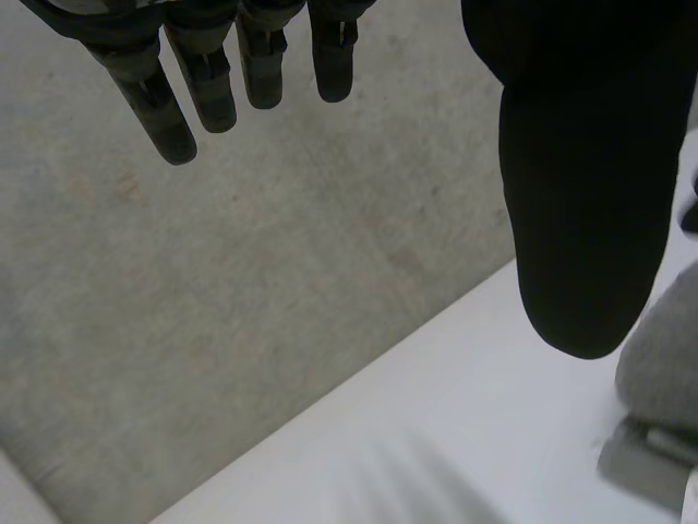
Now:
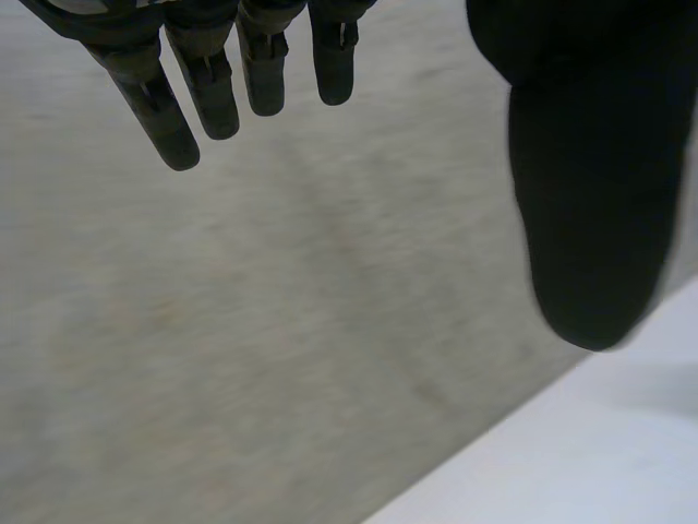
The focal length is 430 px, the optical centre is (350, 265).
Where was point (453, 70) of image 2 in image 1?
out of view
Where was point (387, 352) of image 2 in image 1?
[361, 221]
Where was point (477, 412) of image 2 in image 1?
[451, 278]
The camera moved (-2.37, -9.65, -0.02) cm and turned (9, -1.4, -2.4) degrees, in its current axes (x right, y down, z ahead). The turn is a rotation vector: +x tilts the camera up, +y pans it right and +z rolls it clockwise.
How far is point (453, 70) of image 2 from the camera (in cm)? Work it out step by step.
Match in image 1: out of view, so can't triangulate
Depth by eye ≈ 76.3 cm
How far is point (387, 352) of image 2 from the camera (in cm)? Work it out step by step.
Match in image 1: (361, 221)
Lens distortion: small
Corrected for the turn = (361, 221) rotated by (-9, 1.4, 2.4) degrees = (372, 289)
Shift in y = 289 - 352 = -63 px
Pixels from centre = 289 - 265 = 24 px
Depth = (focal length × move down - pixels from centre × move ahead) / shift = (430 × (-9.65) - 24 × (-0.02)) / (-63) = (-4149.5 - (-0.48)) / (-63) = -4149.02 / (-63) = 65.9 cm
